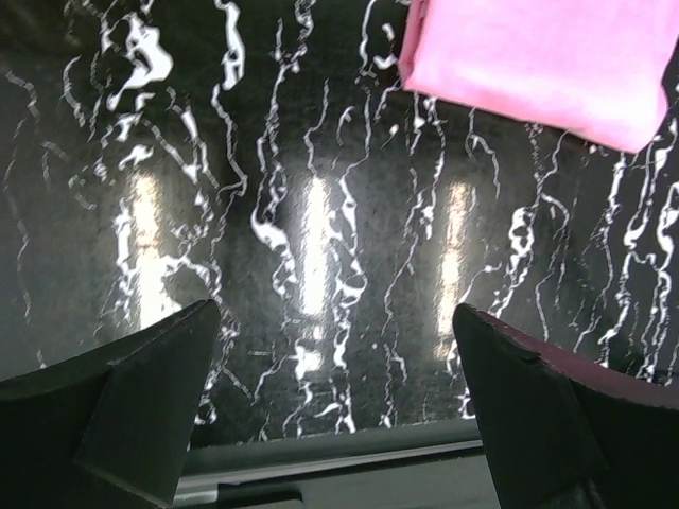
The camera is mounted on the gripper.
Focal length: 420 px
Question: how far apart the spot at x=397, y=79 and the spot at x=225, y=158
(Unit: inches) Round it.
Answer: 5 inches

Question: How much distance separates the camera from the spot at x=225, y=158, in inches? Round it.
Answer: 11 inches

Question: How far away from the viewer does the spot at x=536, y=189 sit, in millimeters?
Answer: 356 millimeters

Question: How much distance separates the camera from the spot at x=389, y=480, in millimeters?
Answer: 385 millimeters

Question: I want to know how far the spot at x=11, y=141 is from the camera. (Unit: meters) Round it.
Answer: 0.25 meters

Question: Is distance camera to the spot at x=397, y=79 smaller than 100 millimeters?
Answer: nope

